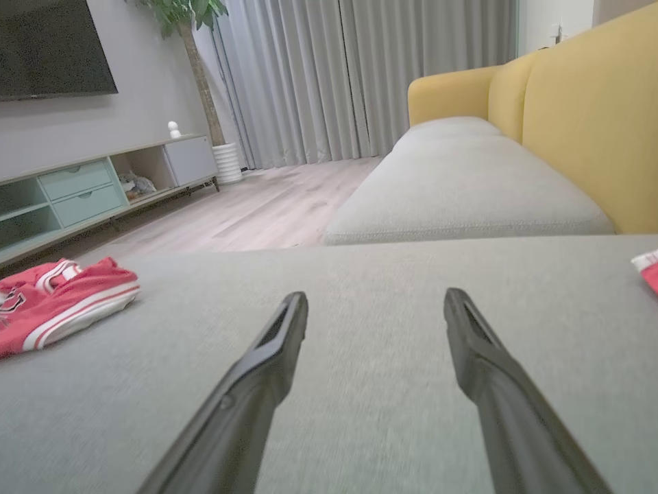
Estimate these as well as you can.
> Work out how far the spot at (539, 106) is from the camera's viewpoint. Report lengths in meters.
1.135
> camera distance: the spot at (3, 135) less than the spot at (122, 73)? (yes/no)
yes
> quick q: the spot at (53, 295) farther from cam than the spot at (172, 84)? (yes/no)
no
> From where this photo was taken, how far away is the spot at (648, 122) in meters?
0.485
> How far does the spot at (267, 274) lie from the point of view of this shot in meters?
0.438
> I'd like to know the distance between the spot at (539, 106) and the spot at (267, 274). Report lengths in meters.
1.195
